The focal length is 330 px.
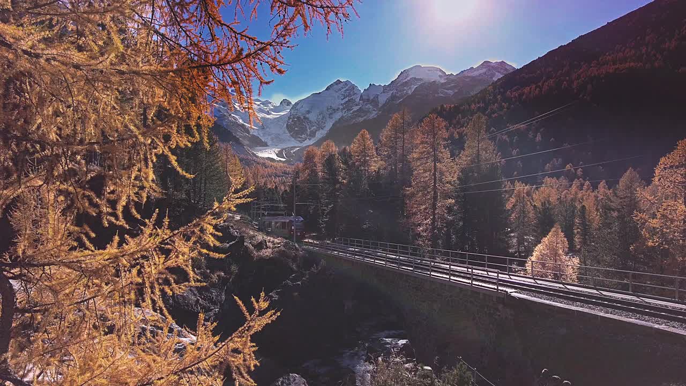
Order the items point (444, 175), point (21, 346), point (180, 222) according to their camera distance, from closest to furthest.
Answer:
1. point (21, 346)
2. point (180, 222)
3. point (444, 175)

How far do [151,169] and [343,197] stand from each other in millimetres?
42215

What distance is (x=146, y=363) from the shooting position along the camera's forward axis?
2660mm

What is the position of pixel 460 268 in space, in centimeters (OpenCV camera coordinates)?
(746, 483, 2098)

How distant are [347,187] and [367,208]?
4.41 m

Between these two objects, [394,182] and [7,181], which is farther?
[394,182]

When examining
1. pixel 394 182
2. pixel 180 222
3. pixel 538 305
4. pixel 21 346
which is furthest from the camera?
pixel 394 182

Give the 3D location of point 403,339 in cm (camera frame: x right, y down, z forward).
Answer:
(298, 726, 1630)

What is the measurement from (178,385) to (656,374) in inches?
419

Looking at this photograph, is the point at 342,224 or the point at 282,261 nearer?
the point at 282,261

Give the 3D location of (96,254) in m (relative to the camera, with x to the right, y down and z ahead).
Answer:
(-1.48, 0.37, 1.97)

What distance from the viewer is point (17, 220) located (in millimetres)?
2186

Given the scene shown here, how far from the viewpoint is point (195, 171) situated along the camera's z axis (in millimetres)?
37469

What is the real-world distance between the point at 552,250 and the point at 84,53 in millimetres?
39664

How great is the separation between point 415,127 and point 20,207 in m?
45.7

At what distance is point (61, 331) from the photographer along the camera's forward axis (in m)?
2.37

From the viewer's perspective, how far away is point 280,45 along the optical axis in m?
2.28

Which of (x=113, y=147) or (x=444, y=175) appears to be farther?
(x=444, y=175)

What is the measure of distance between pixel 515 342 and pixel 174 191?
1111 inches

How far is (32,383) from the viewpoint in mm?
2180

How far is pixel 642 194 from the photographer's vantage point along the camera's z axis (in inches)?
940

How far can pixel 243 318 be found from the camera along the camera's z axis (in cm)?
2294

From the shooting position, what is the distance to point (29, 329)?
2.35 metres
